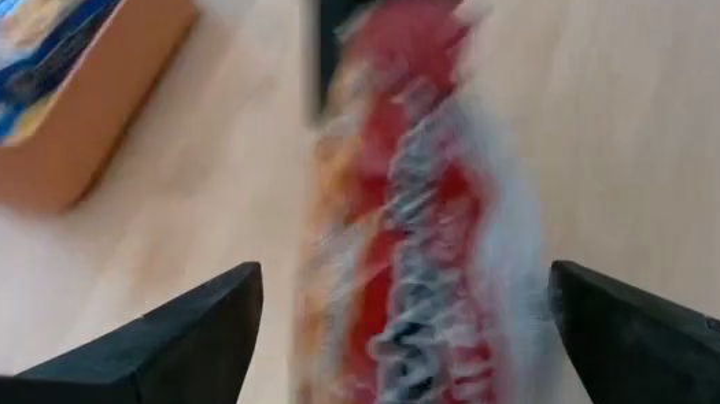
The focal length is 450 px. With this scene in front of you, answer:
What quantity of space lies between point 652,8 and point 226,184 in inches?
9.02

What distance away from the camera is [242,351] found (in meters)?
0.092

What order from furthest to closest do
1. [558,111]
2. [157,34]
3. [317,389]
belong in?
[157,34], [558,111], [317,389]

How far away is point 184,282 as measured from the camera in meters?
0.214

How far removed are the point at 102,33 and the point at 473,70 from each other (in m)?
0.192

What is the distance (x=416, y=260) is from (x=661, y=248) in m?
0.136

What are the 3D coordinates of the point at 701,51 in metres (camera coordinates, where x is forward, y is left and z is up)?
(0.197, -0.155, 0.068)

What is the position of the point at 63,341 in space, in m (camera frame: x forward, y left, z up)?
(0.217, 0.145, -0.069)

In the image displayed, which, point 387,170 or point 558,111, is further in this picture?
point 558,111

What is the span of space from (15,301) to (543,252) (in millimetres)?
266

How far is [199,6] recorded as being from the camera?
1.005 feet

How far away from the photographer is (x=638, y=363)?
0.075 meters

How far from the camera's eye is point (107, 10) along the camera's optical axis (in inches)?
9.55

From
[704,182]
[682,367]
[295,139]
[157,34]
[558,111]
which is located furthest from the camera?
[157,34]

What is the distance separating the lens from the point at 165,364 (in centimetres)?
6.5

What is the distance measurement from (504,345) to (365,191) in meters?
0.041

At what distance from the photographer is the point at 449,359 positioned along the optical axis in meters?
0.084

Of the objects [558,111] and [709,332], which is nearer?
[709,332]

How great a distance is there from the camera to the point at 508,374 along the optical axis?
3.44 inches

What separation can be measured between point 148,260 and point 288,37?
0.151m

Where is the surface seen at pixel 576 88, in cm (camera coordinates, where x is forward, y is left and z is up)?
(20.6, -10.1, 5.3)

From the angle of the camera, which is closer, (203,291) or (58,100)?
(203,291)

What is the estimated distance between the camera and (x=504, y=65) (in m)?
0.222
